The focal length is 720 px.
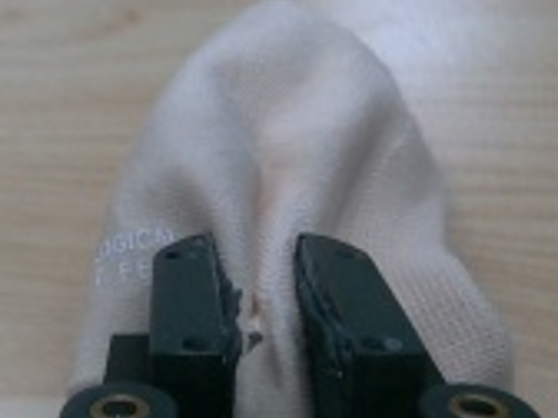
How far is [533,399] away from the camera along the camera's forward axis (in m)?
0.122

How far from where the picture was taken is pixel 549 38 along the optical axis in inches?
7.29

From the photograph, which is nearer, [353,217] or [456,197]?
[353,217]

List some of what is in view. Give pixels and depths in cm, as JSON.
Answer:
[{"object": "pale pink sock", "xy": [293, 144], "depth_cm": 13.1}]

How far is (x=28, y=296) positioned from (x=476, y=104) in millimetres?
107

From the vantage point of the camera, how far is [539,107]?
0.558ft

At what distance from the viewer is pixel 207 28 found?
18.9cm

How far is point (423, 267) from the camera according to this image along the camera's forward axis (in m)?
0.118

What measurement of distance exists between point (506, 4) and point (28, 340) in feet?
0.470

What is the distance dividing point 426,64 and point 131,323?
10.4 cm

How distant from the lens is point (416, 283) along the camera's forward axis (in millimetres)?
115

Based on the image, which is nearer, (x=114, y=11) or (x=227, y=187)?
(x=227, y=187)

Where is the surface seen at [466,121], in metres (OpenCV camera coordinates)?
(0.041, -0.019, 0.168)

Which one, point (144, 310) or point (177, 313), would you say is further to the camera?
point (144, 310)

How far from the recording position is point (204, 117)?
132 millimetres

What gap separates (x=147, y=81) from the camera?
0.578ft

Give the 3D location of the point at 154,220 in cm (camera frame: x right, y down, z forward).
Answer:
(-2.1, 0.2, 12.0)

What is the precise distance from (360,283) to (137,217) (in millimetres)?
48
